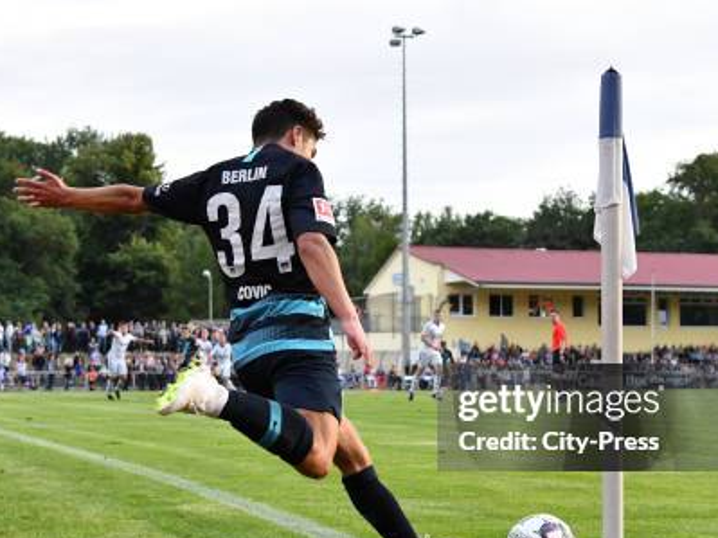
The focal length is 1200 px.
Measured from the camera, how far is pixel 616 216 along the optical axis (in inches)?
195

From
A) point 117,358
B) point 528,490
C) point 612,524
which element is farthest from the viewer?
point 117,358

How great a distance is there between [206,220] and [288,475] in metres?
6.92

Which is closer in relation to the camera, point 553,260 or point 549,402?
point 549,402

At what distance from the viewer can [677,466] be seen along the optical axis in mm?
15028

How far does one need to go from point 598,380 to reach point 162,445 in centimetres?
1279

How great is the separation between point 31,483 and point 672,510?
6.08 meters

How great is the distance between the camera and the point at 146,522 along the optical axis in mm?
8997

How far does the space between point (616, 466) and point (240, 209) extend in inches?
88.6

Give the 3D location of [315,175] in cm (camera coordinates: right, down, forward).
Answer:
(-21, -46, 588)

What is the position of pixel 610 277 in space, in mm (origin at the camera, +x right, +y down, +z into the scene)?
(1029, 37, 4933)

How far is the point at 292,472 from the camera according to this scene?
13023 mm

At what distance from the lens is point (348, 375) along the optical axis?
4910cm

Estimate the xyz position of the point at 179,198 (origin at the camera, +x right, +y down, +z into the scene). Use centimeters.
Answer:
(-94, -37, 631)

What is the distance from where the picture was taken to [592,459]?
193 inches

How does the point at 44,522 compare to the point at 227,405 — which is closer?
the point at 227,405

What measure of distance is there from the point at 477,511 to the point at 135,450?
7.04 metres

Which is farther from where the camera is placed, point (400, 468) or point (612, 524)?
point (400, 468)

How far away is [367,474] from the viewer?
6.45 metres

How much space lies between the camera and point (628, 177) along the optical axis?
5116 mm

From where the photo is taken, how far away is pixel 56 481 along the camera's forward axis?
39.1 ft

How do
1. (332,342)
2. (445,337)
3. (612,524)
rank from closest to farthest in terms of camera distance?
(612,524), (332,342), (445,337)

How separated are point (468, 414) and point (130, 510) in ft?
17.4
